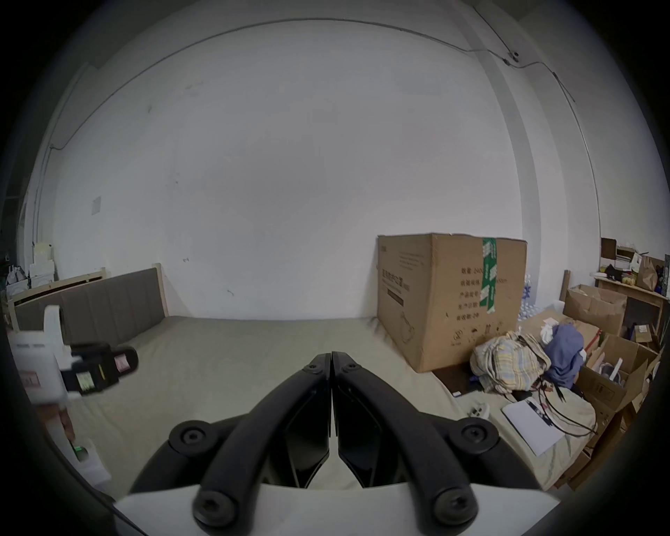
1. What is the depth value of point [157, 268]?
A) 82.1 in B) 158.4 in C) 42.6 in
C)
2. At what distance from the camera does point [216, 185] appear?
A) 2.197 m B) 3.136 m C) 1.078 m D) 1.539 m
C)
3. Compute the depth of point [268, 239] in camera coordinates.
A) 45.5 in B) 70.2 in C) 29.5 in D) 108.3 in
A)
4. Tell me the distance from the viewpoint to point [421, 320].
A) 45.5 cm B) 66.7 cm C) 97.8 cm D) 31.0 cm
B)
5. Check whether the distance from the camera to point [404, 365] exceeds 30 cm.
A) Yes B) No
A)
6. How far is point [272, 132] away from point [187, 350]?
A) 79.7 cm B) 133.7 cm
B)
